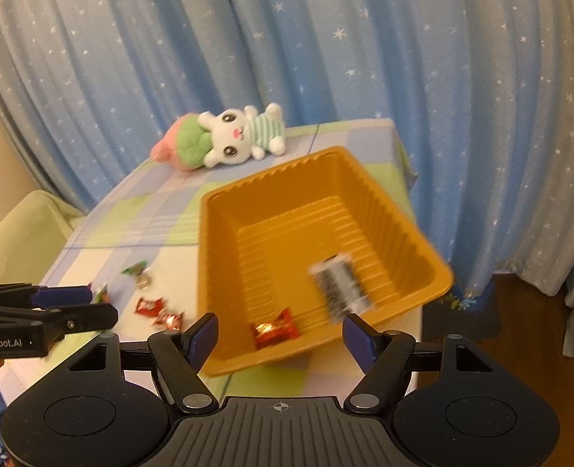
### Looking at this photo, what's the depth of the red candy at pixel (276,327)?
About 264mm.

### Can you tell me whether the orange plastic tray at pixel (213,253) or the white bunny plush at pixel (224,140) is closer to the camera?
The orange plastic tray is closer.

### How far is the silver-and-black wrapped bar at pixel (339,287) from me, looking through this camera?
The camera is 270mm from the silver-and-black wrapped bar at pixel (339,287).

### Based on this photo, what's the distance between the silver-and-black wrapped bar at pixel (339,287) and the red candy at pixel (276,327)?
Roughly 72mm in a straight line.

### How far from the camera would you say the spot at (315,288) is?
307mm.

